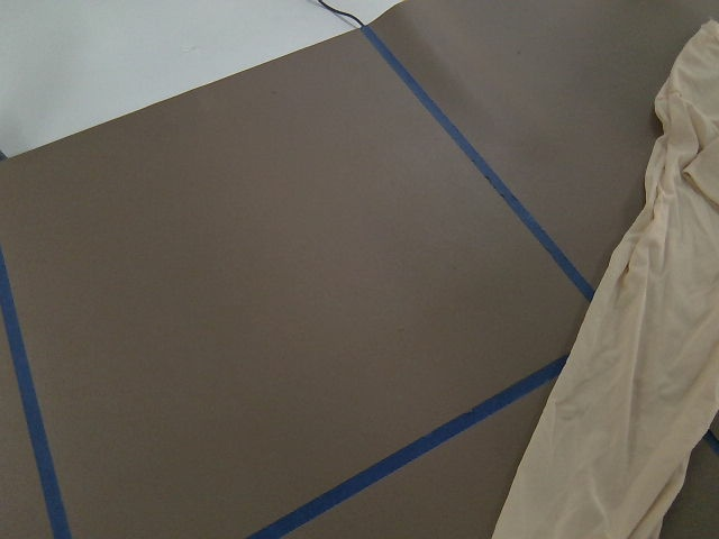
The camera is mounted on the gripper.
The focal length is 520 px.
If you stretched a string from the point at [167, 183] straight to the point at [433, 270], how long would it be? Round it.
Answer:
~10 inches
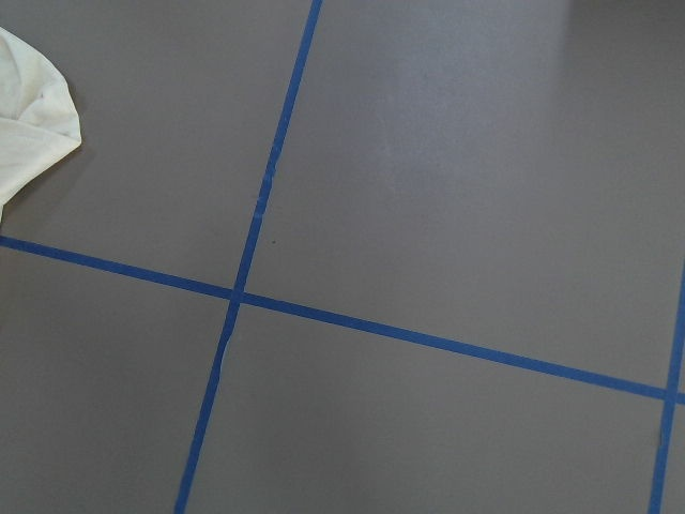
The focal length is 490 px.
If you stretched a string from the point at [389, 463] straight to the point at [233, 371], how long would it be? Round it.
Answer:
~6 inches
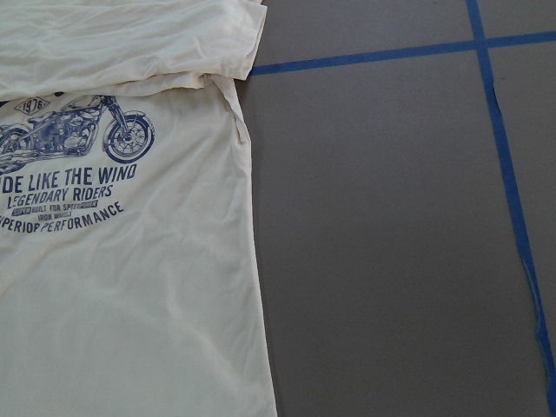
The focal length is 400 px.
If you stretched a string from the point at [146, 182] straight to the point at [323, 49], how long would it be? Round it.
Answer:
~8 inches
